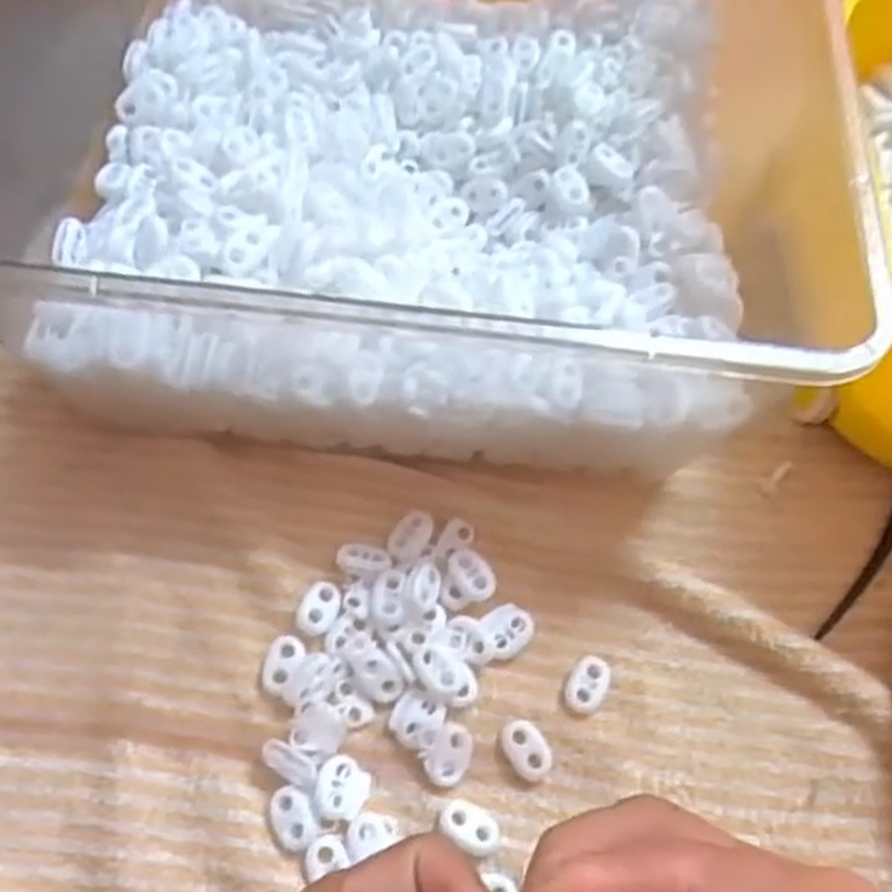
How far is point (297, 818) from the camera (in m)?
0.311
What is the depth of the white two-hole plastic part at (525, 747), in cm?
33.3
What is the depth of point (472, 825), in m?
0.317
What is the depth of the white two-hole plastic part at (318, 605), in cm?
34.6
